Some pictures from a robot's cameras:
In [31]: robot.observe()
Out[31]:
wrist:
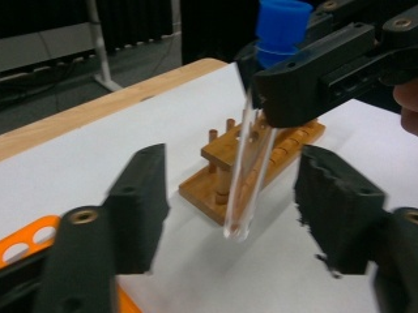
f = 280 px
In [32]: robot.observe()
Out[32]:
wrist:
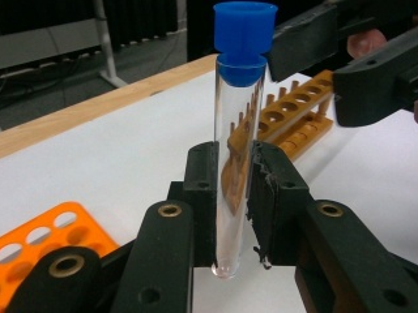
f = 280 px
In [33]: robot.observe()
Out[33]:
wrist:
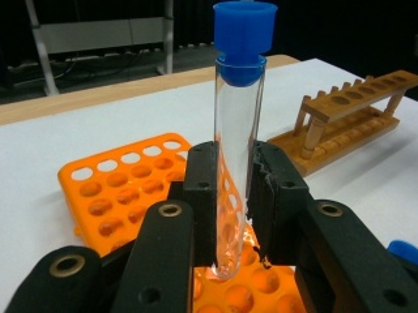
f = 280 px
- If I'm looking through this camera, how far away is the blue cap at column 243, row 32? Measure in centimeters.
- about 6 cm
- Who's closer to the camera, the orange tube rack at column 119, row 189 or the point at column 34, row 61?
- the orange tube rack at column 119, row 189
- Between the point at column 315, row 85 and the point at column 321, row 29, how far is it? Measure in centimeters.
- about 83 cm
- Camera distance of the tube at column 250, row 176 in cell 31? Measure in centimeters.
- about 13 cm
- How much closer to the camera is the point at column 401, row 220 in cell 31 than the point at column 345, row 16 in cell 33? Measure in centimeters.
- 106 cm
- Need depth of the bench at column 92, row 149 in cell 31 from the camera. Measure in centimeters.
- about 39 cm
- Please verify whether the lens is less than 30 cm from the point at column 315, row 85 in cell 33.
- no
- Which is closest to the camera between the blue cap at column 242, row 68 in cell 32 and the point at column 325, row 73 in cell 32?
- the blue cap at column 242, row 68 in cell 32
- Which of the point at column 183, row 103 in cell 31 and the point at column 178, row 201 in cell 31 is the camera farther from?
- the point at column 183, row 103 in cell 31
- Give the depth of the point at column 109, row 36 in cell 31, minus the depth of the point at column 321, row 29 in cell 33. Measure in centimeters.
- 99 cm
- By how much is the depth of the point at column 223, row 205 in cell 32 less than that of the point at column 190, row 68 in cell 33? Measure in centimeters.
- 210 cm
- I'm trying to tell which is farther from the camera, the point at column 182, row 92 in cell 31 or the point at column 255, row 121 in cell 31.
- the point at column 182, row 92 in cell 31
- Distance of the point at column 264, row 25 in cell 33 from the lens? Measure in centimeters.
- about 6 cm
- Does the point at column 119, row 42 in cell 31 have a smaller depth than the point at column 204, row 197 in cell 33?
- no
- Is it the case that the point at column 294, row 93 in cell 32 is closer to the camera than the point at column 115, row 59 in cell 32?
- yes
